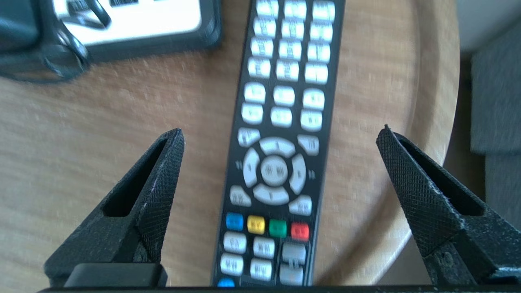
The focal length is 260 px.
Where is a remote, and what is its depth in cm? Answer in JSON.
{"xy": [285, 98], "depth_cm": 14.3}
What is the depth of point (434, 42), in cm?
15.8
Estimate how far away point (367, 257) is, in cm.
14.5
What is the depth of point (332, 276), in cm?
14.6
